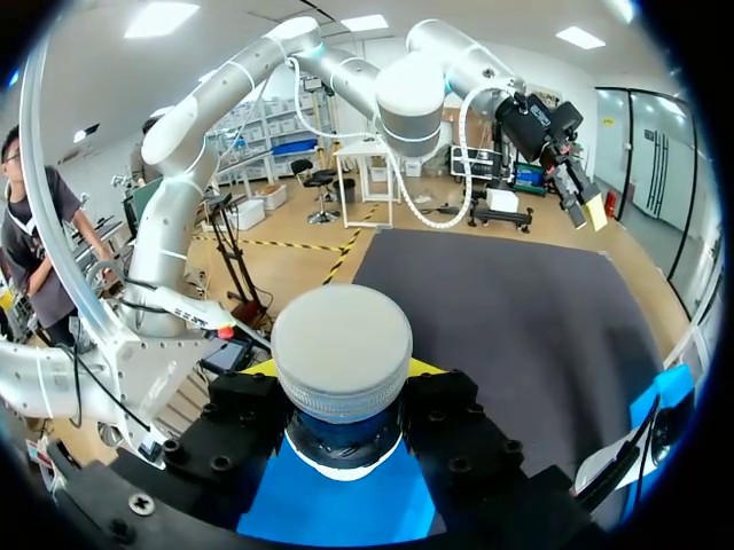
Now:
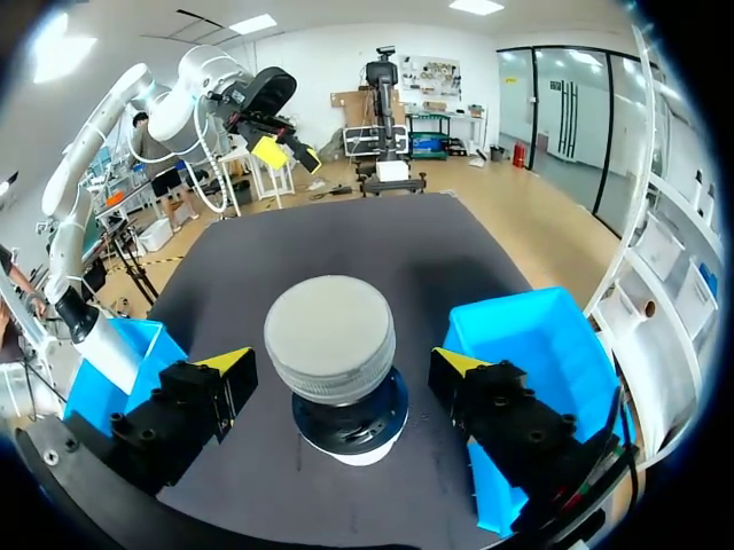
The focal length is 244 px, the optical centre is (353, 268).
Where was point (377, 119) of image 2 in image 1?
[494, 144]
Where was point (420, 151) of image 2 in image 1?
[521, 183]
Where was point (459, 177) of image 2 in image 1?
[556, 217]
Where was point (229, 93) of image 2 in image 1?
[528, 105]
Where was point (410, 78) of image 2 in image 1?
hidden
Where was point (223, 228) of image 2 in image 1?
[407, 242]
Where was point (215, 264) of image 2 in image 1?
[423, 291]
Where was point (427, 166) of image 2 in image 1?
[528, 200]
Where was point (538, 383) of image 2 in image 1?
out of view
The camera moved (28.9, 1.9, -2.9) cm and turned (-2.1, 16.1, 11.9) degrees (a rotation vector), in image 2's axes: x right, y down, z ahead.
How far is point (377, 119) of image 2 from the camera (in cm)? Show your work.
In image 1: (494, 144)
Lens distortion: too large to triangulate
Estimated depth ~ 206.5 cm
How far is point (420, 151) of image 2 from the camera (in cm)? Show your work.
In image 1: (521, 183)
Lens distortion: too large to triangulate
Estimated depth ~ 332.9 cm
